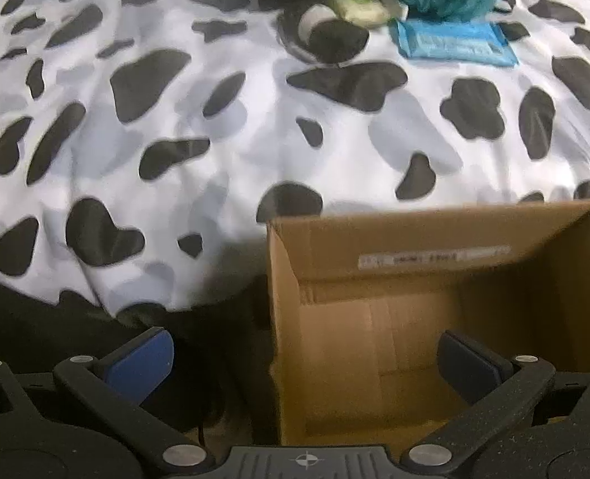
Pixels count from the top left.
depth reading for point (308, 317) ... 40.1 cm
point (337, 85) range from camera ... 35.1 cm
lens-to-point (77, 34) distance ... 41.0 cm
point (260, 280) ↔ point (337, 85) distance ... 18.5 cm
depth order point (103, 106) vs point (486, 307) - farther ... Point (486, 307)
